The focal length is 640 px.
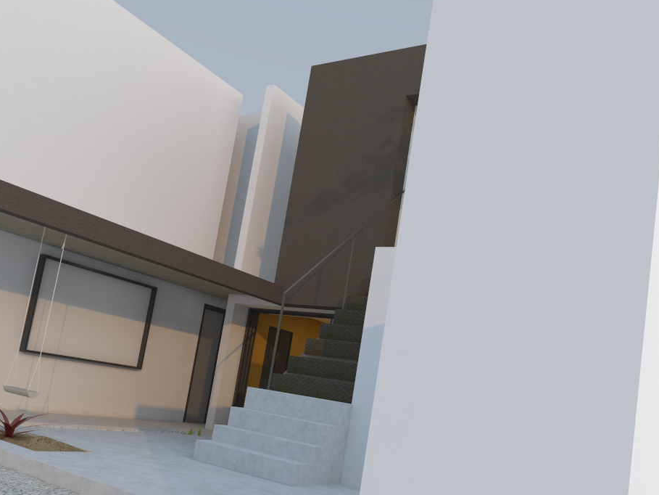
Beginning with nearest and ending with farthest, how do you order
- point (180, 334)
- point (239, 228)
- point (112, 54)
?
point (112, 54)
point (180, 334)
point (239, 228)

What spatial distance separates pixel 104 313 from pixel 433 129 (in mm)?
8530

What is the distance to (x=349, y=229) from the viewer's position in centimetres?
905

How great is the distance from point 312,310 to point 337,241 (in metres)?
1.18

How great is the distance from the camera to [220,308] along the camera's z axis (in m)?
11.2

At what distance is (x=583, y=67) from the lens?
4.14 feet

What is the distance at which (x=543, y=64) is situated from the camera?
1307mm

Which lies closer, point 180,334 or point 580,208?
point 580,208

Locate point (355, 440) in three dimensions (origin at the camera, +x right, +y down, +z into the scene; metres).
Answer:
(0.24, 1.76, 5.73)

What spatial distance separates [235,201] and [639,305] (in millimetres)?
11196

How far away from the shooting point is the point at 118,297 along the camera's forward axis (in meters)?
9.31

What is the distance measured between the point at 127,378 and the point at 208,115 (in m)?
4.53

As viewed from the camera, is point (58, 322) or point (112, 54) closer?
point (58, 322)

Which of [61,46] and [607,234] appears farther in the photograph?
[61,46]

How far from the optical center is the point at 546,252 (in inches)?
47.0

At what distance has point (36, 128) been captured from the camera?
8.33 m

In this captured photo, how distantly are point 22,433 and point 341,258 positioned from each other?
470cm

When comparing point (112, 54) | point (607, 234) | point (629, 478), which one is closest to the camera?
point (629, 478)

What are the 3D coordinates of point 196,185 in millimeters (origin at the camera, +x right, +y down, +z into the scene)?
(-2195, -1016, 10691)

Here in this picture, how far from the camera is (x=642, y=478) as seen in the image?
1142 millimetres

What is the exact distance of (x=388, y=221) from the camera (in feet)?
28.9

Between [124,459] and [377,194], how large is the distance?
5.18 metres

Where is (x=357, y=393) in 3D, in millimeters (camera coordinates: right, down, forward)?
(263, 1348, 5853)
